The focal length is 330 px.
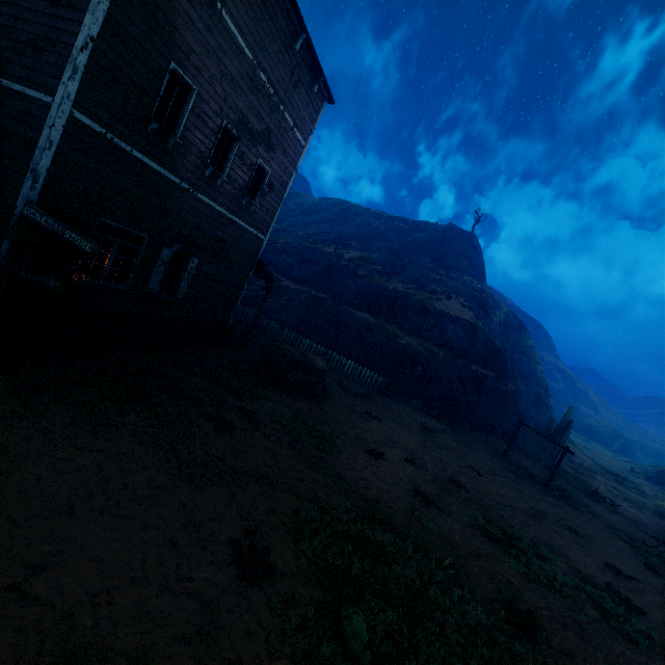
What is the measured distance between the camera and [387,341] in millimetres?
22156

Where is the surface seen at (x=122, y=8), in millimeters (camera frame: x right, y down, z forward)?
(-3950, -6076, 6242)

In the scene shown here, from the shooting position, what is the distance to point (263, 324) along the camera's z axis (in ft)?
67.4

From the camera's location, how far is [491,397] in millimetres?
23109

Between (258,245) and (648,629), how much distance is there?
15.8m

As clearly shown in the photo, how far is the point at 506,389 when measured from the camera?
943 inches

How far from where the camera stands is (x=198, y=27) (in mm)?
7641

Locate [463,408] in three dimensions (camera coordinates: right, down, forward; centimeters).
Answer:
(837, 486, 2117)

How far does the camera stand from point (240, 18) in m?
8.46

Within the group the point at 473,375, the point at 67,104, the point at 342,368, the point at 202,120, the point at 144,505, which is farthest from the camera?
the point at 473,375

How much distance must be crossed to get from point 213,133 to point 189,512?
9347mm

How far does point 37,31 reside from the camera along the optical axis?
20.7 feet

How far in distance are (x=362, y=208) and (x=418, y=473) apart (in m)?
52.0

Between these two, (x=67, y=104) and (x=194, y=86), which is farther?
(x=194, y=86)

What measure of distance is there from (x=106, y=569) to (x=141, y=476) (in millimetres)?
1603

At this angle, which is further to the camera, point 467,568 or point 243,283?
point 243,283

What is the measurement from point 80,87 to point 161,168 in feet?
7.24

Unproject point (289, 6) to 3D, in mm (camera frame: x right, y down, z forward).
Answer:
(-1247, -9422, 9617)

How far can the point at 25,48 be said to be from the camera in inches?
251

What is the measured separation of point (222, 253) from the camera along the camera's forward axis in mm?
11750

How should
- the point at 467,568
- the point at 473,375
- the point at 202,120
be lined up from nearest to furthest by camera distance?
the point at 467,568, the point at 202,120, the point at 473,375

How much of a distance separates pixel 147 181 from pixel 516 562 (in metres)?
12.8
